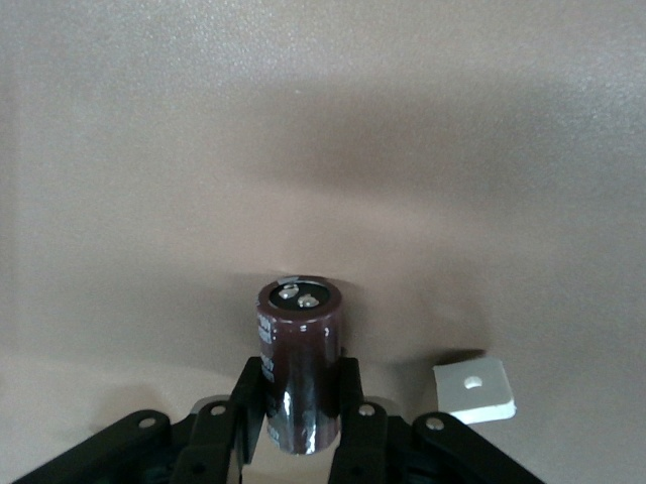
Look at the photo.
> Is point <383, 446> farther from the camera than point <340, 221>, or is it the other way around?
point <340, 221>
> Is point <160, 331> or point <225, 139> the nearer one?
point <225, 139>
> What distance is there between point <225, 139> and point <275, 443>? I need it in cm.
11.3 cm
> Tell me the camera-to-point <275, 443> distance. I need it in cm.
14.8 cm
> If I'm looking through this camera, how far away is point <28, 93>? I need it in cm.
13.0 cm
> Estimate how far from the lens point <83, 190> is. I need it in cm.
14.2 cm
